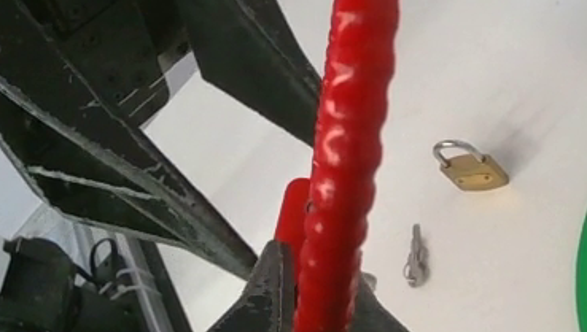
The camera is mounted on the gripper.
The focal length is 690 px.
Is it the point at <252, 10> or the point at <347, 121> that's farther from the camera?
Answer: The point at <252, 10> is deeper.
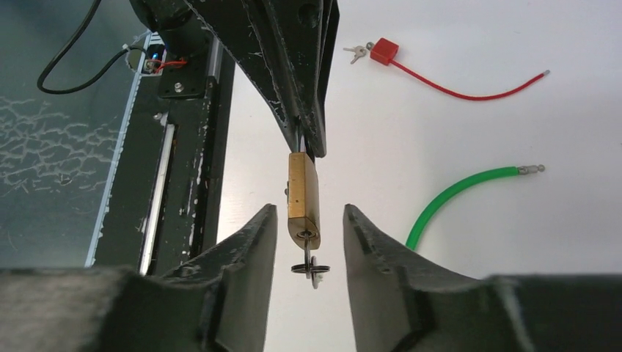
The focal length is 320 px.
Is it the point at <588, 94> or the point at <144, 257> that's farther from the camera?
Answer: The point at <588, 94> is deeper.
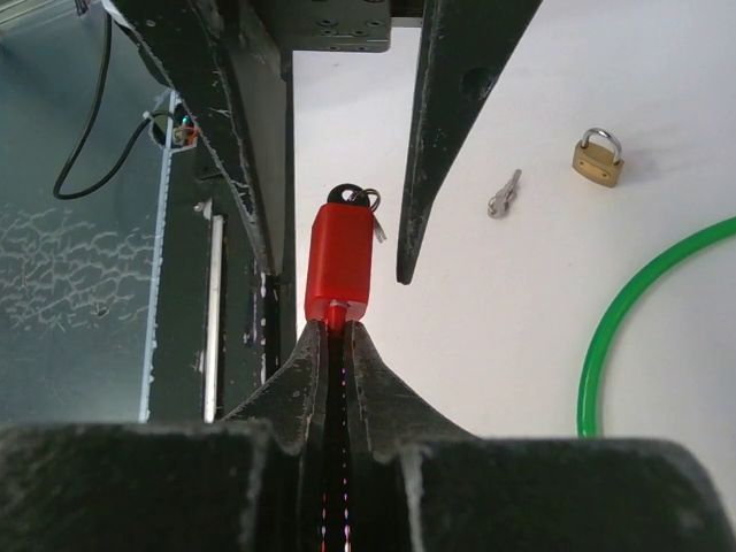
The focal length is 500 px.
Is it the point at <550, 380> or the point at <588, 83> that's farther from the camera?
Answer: The point at <588, 83> is deeper.
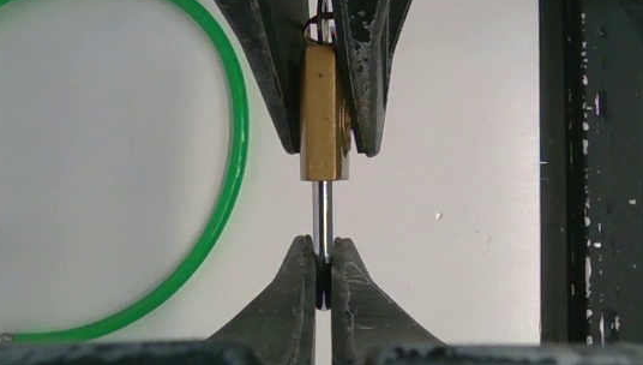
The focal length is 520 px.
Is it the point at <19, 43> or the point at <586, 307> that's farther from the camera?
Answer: The point at <19, 43> is deeper.
